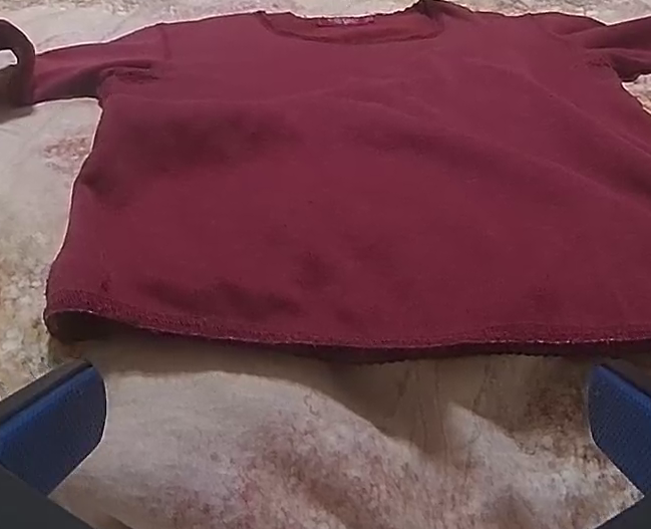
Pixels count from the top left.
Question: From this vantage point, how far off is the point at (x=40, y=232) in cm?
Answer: 35.2

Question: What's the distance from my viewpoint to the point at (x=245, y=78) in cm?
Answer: 55.5

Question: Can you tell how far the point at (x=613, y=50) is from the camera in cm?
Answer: 61.4

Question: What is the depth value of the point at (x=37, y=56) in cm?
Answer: 62.1

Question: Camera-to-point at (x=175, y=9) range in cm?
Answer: 77.8

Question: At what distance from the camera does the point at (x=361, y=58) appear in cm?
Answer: 59.7

